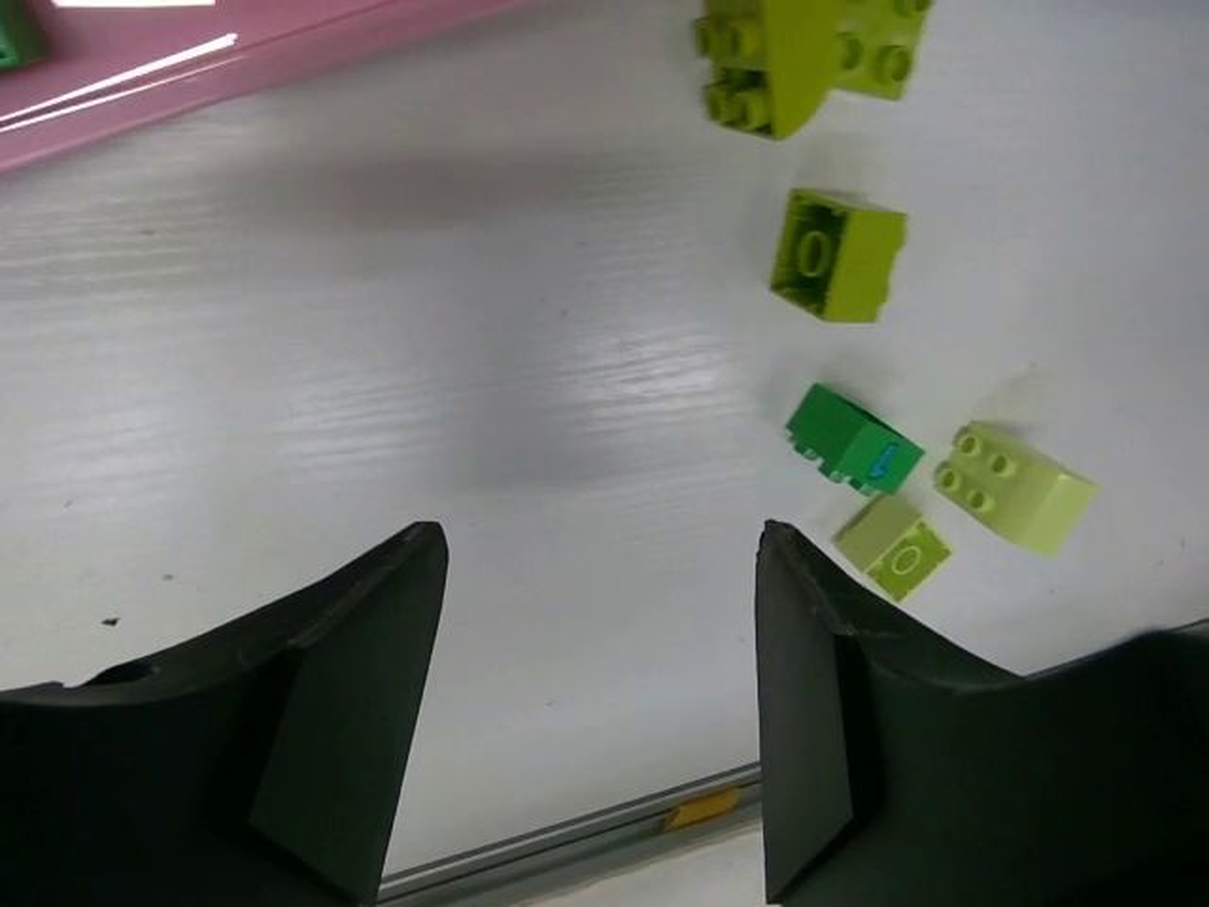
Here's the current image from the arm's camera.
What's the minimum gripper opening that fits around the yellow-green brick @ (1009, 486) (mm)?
Around 34 millimetres across.
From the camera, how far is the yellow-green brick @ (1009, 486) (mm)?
Approximately 279 millimetres.
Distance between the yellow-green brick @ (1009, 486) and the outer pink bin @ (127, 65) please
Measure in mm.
298 millimetres or so.
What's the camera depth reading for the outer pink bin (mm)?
Estimated at 156 millimetres.
